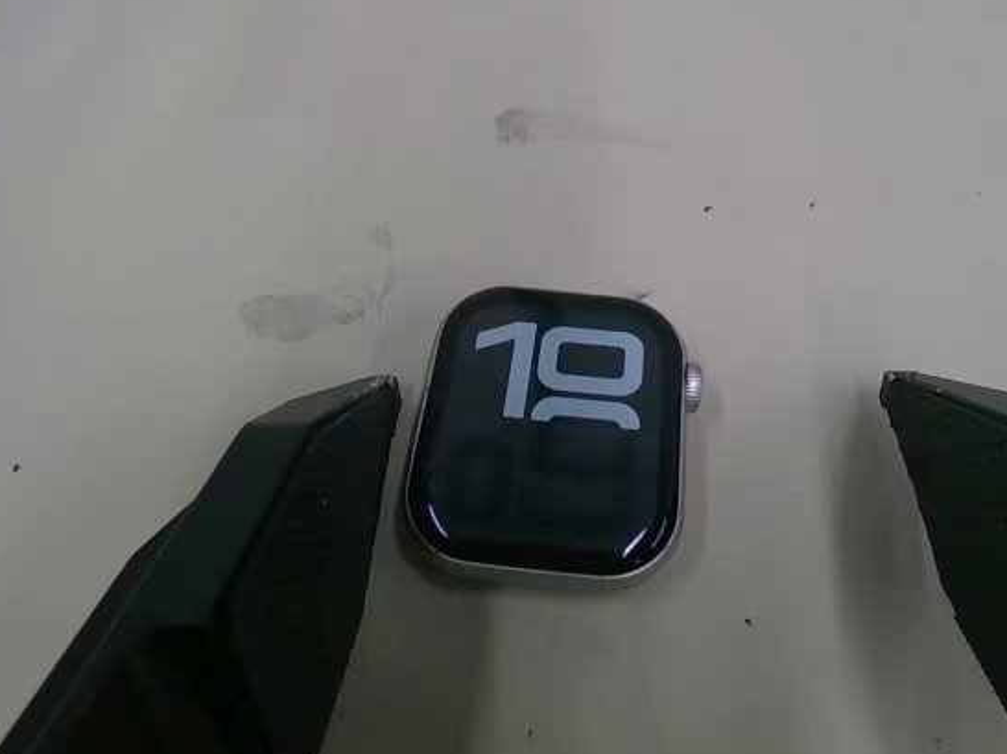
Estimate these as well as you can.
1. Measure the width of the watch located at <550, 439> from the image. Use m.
About 0.035 meters.
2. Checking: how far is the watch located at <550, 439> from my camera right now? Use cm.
Roughly 9.2 centimeters from the viewpoint.
